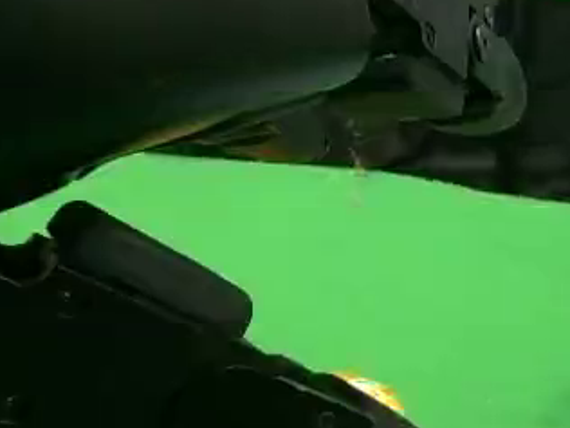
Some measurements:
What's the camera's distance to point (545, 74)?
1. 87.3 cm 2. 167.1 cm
1

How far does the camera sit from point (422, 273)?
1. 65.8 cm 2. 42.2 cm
2

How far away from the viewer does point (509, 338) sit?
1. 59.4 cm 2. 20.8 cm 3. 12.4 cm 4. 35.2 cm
4

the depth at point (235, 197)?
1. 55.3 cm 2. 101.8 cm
1

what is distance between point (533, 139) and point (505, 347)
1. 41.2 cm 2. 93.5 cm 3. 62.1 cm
3

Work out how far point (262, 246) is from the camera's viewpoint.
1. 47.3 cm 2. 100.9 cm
1

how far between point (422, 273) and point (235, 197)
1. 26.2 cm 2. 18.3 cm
2

